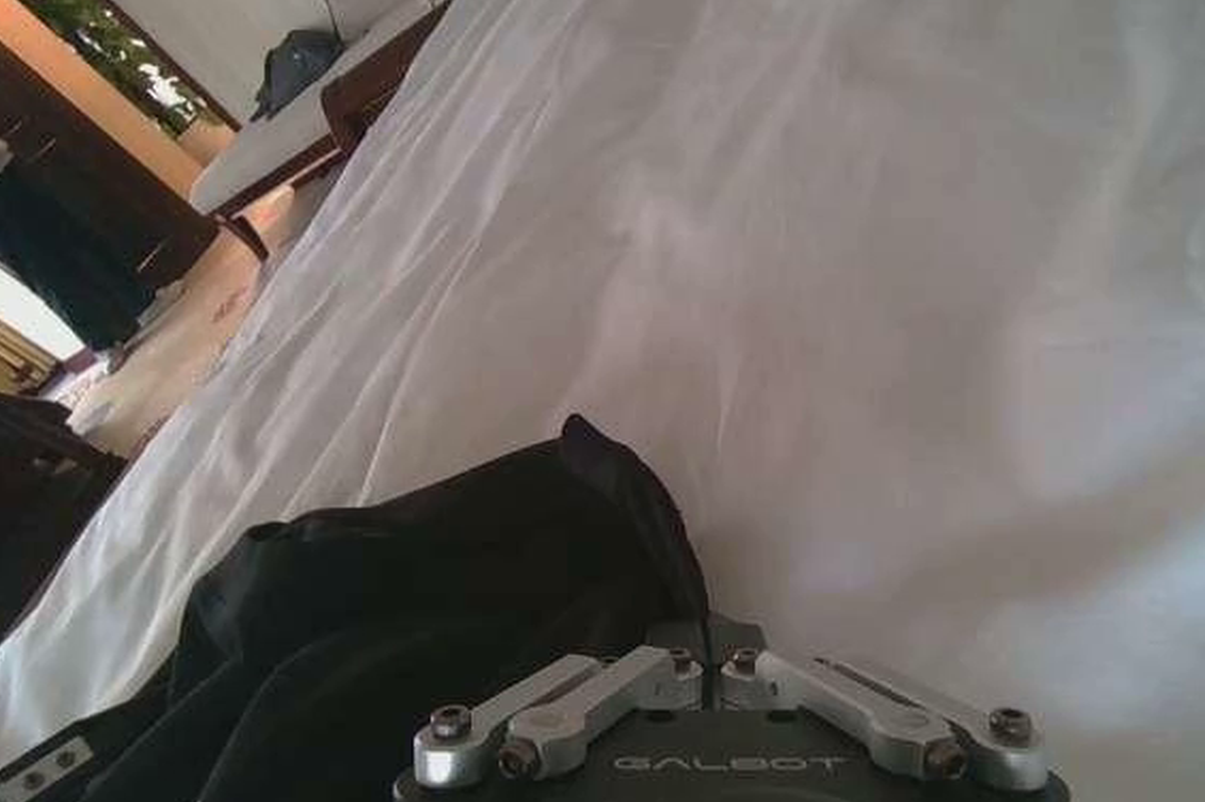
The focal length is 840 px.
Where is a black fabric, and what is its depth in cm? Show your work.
Location: (308, 54)
Edge pixels: (257, 101), (326, 32)
Apparent span = sqrt((326 - 257)^2 + (101 - 32)^2) = 98 px
Actual span ≈ 40.6 cm
Depth = focal length * actual span / apparent span = 840 * 40.6 / 98 = 348.0 cm
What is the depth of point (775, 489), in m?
0.242
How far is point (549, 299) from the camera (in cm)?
37.6
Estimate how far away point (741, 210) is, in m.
0.332
